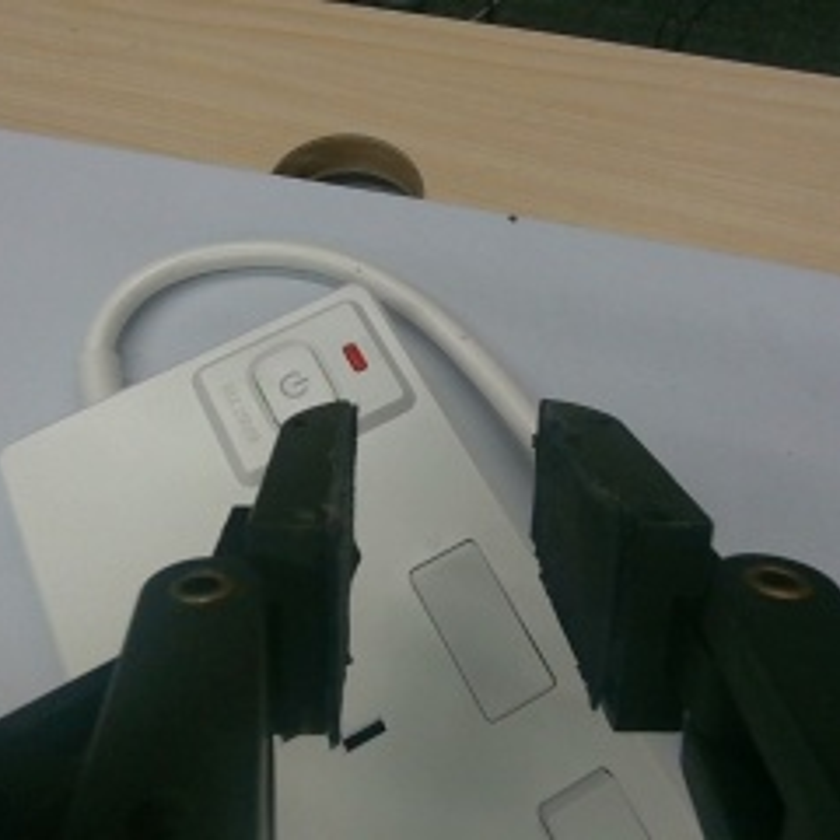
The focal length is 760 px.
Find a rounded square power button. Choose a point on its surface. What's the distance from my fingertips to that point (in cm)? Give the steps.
Where the fingertips would meet: at (439, 477), depth ≈ 11.2 cm
Rounded square power button: at (292, 379), depth ≈ 15.3 cm
Forward = object depth − fingertip depth = 15.3 − 11.2 = 4.1 cm
Right of the fingertips ≈ -2.6 cm
Down from the fingertips ≈ -1.7 cm
Straight-line distance = √(forward² + right² + down²) = √(4.1² + (-2.6)² + (-1.7)²) = 5.1 cm
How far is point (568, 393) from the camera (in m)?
0.180
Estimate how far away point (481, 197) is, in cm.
23.3
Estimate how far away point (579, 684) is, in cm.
12.9
